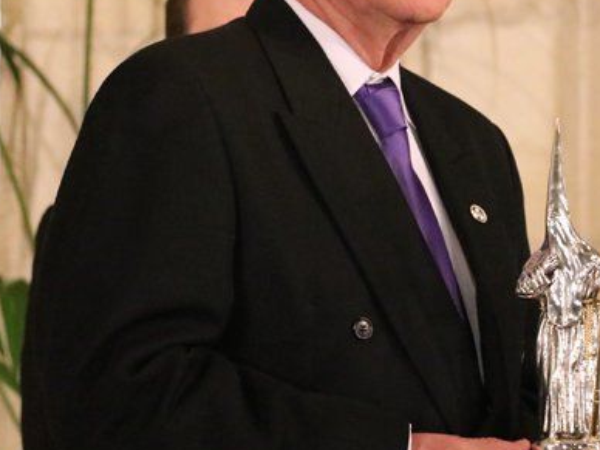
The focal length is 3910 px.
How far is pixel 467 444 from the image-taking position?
13.9ft

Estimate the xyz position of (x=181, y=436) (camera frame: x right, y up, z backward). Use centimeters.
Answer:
(-13, -23, -418)

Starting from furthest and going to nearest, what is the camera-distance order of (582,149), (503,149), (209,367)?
(582,149), (503,149), (209,367)

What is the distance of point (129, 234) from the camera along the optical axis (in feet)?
14.3

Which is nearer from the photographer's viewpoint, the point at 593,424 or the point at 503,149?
the point at 593,424

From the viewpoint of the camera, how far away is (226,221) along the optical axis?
4390 mm

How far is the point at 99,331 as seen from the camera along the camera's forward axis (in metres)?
4.29

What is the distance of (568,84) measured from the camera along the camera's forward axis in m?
8.63

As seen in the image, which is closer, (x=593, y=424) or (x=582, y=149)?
(x=593, y=424)

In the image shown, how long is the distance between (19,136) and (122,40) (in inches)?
15.6

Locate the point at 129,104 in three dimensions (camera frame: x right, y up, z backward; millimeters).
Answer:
(-195, 138, -4472)

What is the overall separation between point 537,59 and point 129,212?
4.40 metres

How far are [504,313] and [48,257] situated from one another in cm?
59

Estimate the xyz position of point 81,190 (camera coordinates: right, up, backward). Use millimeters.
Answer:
(-247, 39, -4424)

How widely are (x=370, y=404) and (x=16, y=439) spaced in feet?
19.1

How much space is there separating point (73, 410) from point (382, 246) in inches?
18.0

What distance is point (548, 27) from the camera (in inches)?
343

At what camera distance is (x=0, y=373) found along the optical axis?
9442 mm

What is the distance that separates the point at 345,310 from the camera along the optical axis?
4.46m

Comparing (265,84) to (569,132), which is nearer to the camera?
(265,84)

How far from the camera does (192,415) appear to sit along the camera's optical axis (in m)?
4.19

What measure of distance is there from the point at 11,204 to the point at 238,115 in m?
5.34

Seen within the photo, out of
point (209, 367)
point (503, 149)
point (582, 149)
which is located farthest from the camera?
point (582, 149)
